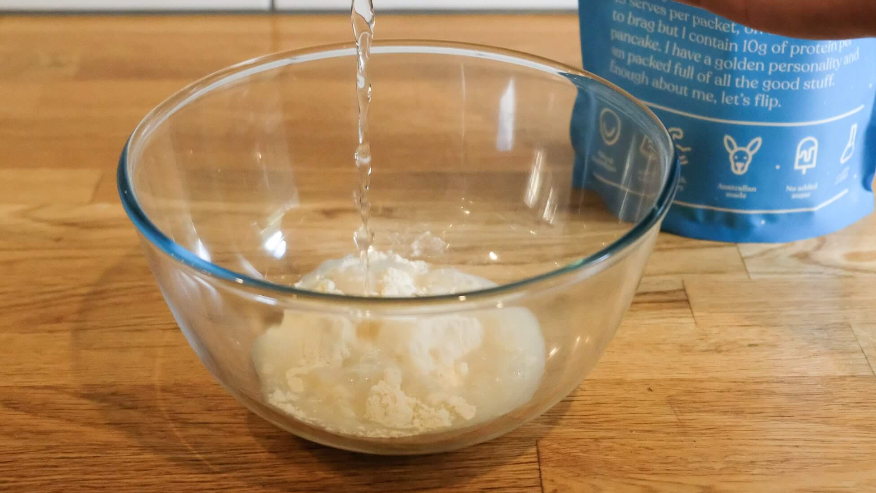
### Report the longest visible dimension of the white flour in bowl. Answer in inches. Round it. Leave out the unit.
4

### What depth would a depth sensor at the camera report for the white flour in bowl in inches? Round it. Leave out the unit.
19

